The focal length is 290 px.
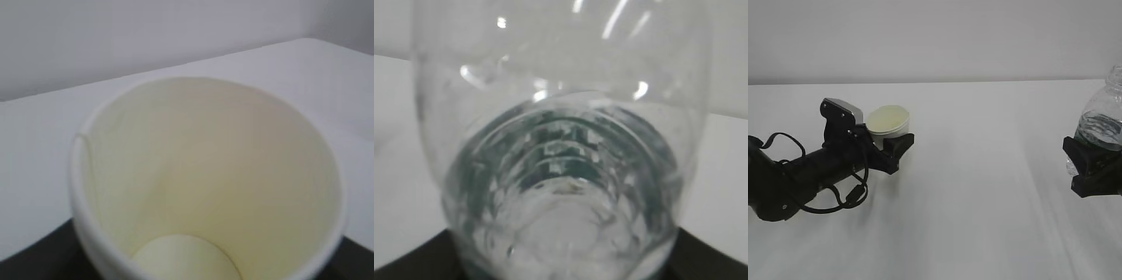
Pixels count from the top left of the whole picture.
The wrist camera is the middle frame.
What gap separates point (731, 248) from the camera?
26.7 centimetres

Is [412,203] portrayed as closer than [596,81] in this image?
Yes

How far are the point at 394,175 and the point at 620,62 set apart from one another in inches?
13.89

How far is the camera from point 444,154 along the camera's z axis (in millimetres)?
359

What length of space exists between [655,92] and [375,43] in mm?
599

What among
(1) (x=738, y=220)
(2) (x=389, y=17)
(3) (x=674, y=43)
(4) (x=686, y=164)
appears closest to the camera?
(1) (x=738, y=220)

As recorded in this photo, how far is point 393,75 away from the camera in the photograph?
0.563m

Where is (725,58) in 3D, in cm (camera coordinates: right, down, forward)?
(25.5, -11.2, 45.2)

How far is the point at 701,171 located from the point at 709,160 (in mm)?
31

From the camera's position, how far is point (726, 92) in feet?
1.578

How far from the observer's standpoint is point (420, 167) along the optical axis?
34.4 centimetres

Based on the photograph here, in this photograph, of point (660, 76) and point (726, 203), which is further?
point (660, 76)

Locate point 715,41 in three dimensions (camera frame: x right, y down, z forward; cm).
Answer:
(23.4, -13.5, 44.2)

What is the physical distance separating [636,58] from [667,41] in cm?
5.1

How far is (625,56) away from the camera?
46.0 cm

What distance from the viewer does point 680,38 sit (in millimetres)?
444

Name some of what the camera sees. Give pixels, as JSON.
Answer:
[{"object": "Nongfu Spring water bottle", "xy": [561, 152]}]

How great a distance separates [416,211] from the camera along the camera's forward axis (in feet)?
0.945
